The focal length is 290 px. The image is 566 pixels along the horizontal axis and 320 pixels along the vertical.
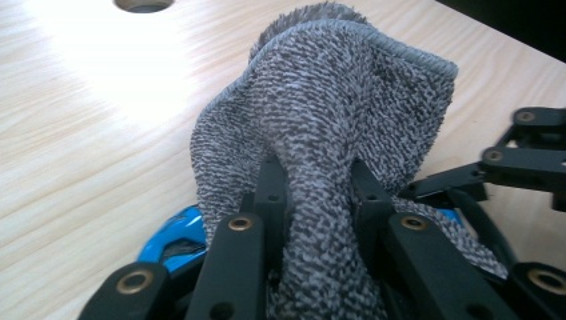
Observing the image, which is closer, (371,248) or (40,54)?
(371,248)

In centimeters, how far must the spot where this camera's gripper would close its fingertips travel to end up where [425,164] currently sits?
10.1

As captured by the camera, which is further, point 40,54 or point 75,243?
point 40,54

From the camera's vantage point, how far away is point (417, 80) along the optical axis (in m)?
0.099

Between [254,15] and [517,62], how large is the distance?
24.1 cm

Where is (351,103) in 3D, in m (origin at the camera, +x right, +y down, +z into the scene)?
(0.022, -0.018, 0.091)

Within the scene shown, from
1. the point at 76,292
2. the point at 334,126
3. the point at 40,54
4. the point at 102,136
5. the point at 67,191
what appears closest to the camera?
the point at 334,126

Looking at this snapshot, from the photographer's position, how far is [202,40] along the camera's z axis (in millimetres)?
225

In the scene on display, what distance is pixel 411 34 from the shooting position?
0.880 ft

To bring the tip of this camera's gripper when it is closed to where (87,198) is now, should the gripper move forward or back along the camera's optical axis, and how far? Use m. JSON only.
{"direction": "forward", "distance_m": 0.028}

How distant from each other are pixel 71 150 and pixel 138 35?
0.110 metres

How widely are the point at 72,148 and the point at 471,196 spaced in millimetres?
204

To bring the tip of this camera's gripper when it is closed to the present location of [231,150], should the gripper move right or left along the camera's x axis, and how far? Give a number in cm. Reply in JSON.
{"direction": "left", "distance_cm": 2.9}

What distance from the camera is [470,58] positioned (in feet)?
0.839

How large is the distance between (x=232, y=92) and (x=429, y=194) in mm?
99

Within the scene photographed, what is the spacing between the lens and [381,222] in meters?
0.074

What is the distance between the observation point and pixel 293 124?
0.280 ft

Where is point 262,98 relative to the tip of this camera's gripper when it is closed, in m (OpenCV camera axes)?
(-0.016, -0.028, -0.017)

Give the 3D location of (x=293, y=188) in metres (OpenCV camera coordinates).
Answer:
(0.003, 0.008, 0.079)

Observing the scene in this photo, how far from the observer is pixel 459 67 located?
0.804ft

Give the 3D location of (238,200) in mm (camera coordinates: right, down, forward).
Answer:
(-15, 14, 100)

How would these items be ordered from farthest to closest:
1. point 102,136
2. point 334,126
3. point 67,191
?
1. point 102,136
2. point 67,191
3. point 334,126

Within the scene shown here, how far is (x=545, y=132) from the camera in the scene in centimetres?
12.5

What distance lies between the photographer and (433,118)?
10.2 centimetres

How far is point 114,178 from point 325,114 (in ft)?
0.395

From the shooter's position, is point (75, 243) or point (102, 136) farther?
point (102, 136)

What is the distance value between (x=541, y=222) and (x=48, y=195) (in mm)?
262
